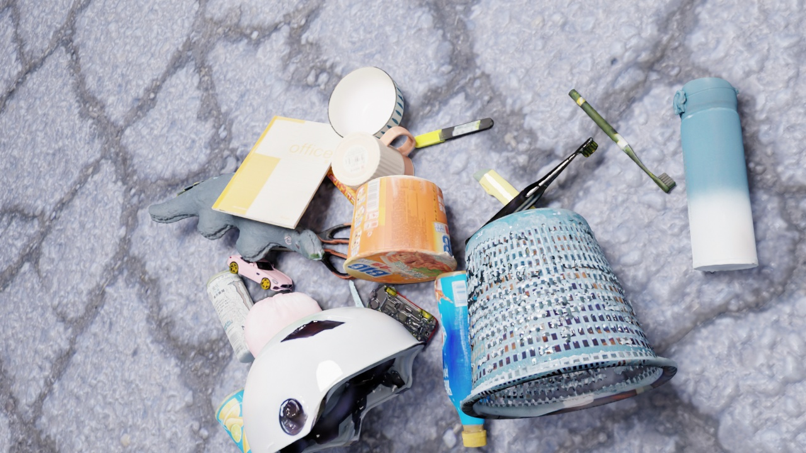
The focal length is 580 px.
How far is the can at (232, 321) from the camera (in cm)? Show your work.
Endpoints: (214, 275), (253, 359)
Real size: about 15.0 cm
Apparent size = sqrt((253 - 214)^2 + (359 - 275)^2) = 93 px
Depth = focal length * real size / apparent size = 580 * 15.0 / 93 = 93.5 cm
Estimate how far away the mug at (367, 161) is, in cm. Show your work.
Endpoints: (331, 167), (414, 145)
Real size: about 12.4 cm
Apparent size = sqrt((414 - 331)^2 + (167 - 145)^2) = 86 px
Depth = focal length * real size / apparent size = 580 * 12.4 / 86 = 83.6 cm
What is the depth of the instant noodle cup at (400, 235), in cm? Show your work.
Endpoints: (343, 263), (457, 263)
Real size: about 15.3 cm
Apparent size = 457 - 343 = 114 px
Depth = focal length * real size / apparent size = 580 * 15.3 / 114 = 77.8 cm
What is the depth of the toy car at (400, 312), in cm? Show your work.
Endpoints: (372, 292), (434, 333)
Real size: about 10.6 cm
Apparent size = sqrt((434 - 372)^2 + (333 - 292)^2) = 74 px
Depth = focal length * real size / apparent size = 580 * 10.6 / 74 = 83.1 cm
